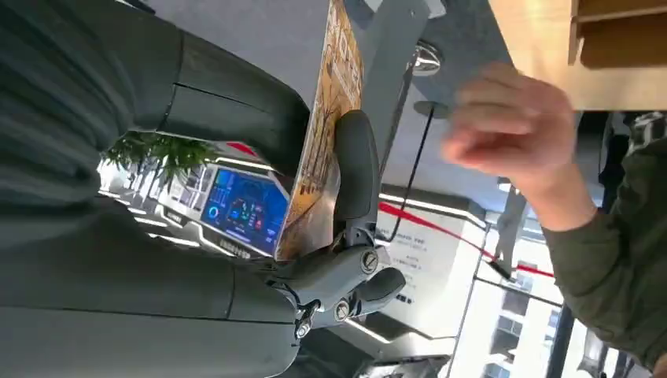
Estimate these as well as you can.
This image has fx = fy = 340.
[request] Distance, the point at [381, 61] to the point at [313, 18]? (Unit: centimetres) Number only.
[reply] 73.7
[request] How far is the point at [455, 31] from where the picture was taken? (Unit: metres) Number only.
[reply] 1.585
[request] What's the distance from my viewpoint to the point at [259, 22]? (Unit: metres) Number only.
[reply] 2.050
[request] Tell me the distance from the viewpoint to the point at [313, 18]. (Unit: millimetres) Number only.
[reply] 1842
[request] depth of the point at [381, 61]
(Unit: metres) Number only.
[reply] 1.325
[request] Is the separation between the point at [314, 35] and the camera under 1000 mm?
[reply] No.
